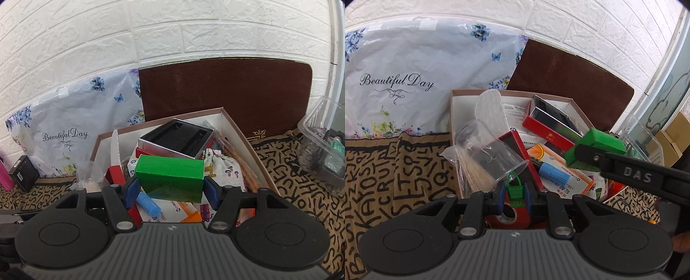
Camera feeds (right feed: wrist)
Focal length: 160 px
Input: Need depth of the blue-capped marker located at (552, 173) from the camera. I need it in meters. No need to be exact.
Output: 0.20 m
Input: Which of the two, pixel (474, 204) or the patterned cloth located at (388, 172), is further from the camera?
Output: The patterned cloth located at (388, 172)
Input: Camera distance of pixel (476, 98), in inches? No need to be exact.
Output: 12 in
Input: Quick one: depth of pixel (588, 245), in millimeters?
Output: 47 mm
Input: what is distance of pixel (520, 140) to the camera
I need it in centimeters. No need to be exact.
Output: 20 cm
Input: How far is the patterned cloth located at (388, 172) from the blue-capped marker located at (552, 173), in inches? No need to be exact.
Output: 12 in
